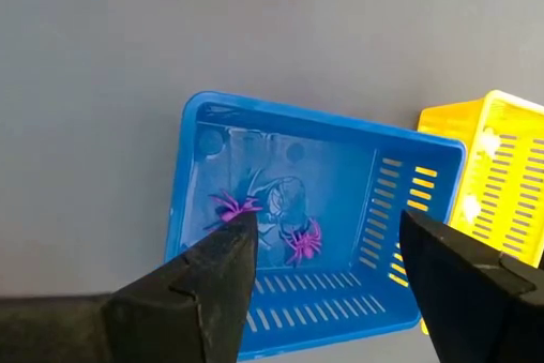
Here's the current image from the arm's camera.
The gripper's remaining advance to be level with the blue basket at pixel column 307, row 228 is 9.9 centimeters.
Laterally, the blue basket at pixel column 307, row 228 lies away from the gripper tips by 0.2 centimeters left.
